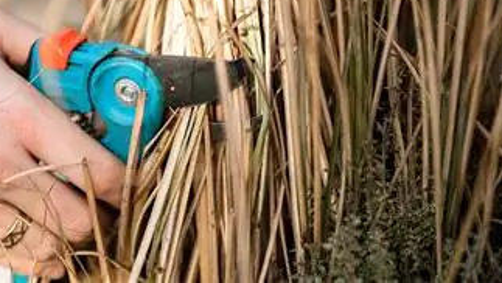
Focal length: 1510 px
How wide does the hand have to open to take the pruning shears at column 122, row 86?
54 mm
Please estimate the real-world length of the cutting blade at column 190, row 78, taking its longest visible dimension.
62 mm
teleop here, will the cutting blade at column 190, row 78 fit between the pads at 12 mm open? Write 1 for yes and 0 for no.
0
